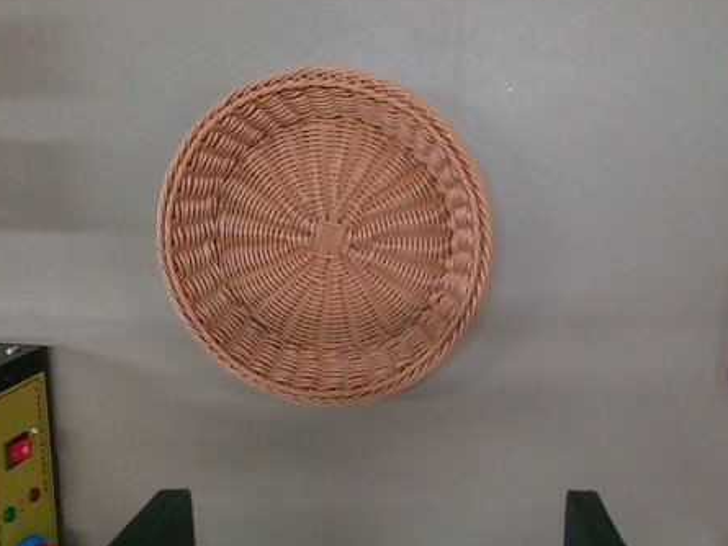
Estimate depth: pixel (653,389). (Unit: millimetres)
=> Approx. 596 mm
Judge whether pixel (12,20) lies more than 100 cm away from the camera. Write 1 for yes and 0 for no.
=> 0
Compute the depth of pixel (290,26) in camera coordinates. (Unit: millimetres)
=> Approx. 586 mm
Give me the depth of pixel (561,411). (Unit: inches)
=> Approx. 24.0 in
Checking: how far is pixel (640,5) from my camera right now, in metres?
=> Approx. 0.545 m
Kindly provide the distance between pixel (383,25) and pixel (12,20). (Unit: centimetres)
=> Approx. 33.6 cm
